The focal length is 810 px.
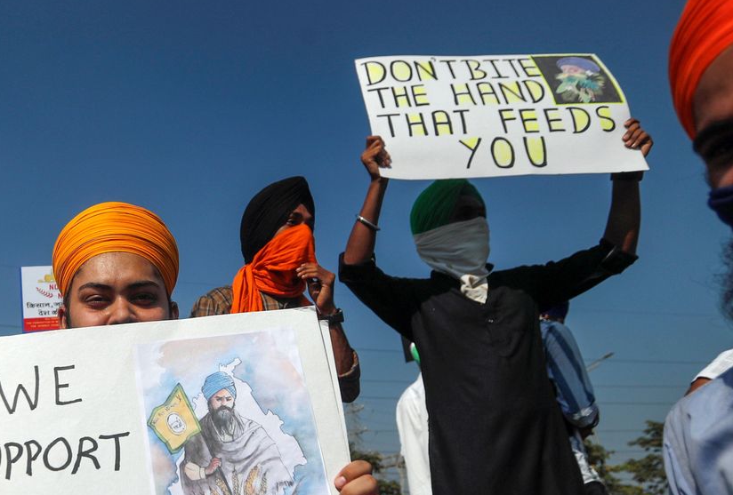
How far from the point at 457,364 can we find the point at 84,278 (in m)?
1.48

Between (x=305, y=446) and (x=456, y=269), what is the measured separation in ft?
5.89

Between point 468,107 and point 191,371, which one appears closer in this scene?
point 191,371

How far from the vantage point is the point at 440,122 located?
3210mm

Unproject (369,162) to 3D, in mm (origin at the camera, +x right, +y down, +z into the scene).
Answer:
(11, -329, 3161)

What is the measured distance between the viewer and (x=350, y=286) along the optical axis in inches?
127

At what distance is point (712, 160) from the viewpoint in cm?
140

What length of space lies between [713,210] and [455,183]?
2.22 meters

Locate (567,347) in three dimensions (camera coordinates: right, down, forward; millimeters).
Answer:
(1001, 501, 4038)

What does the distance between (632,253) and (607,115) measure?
561 mm

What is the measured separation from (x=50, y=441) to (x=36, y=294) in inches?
193

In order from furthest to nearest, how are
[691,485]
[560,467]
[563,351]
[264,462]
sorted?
1. [563,351]
2. [560,467]
3. [264,462]
4. [691,485]

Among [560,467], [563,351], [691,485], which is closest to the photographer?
[691,485]

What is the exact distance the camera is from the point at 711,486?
1.24 metres

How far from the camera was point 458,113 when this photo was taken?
325cm

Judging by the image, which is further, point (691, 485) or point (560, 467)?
point (560, 467)

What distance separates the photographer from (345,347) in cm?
314

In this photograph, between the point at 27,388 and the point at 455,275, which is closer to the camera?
the point at 27,388

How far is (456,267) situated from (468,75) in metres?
0.80

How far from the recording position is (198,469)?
5.42ft

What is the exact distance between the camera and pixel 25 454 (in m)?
1.65

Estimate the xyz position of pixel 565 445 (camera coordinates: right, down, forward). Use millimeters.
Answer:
(752, 751, 3052)

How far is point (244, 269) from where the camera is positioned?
11.2ft
